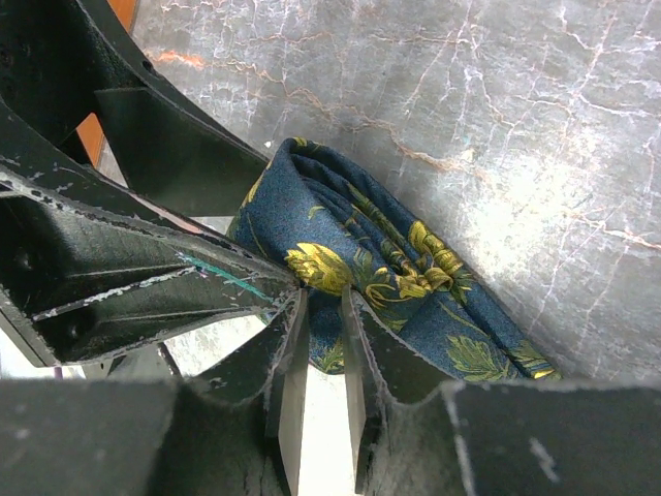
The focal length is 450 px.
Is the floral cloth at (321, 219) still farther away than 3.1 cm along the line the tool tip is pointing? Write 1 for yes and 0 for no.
0
